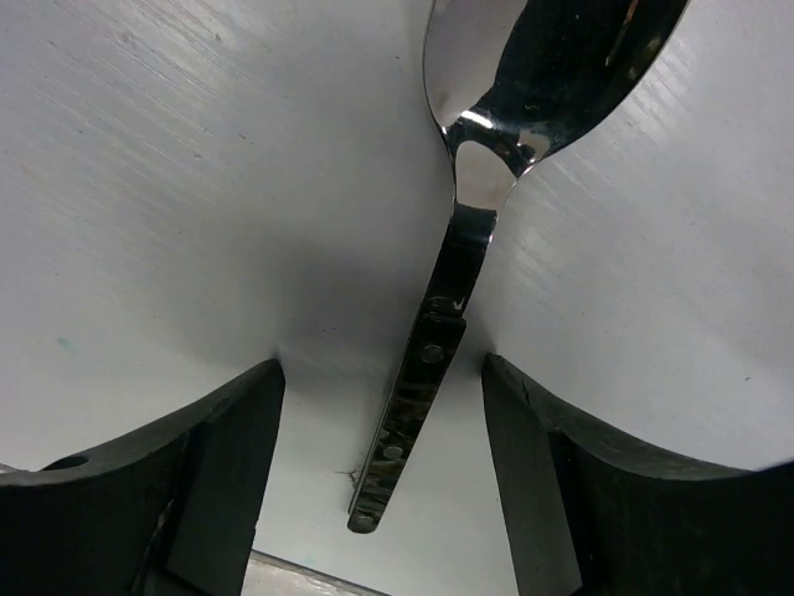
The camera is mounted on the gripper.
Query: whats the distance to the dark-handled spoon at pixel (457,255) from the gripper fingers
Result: approx. 2 inches
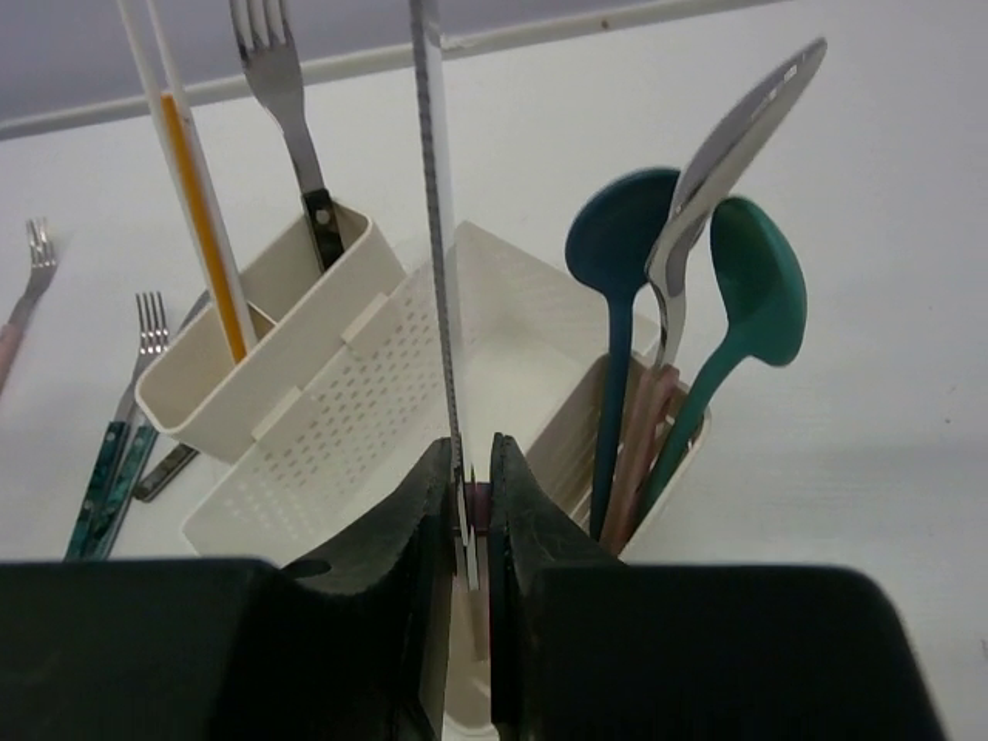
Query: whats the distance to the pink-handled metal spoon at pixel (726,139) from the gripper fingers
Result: approx. 4 inches
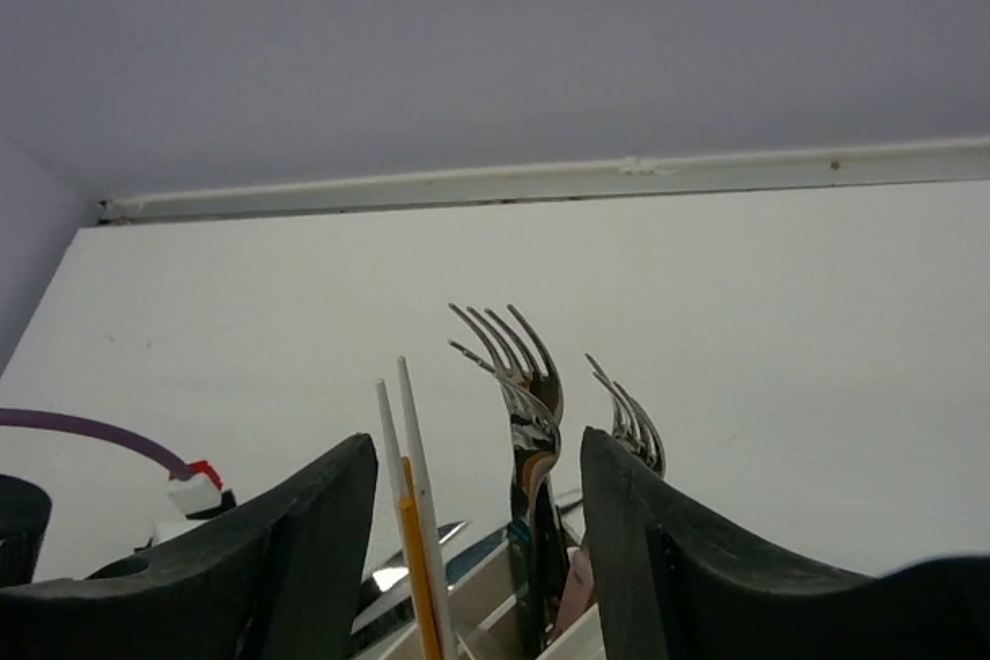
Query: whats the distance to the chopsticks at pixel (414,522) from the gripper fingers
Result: approx. 3 inches
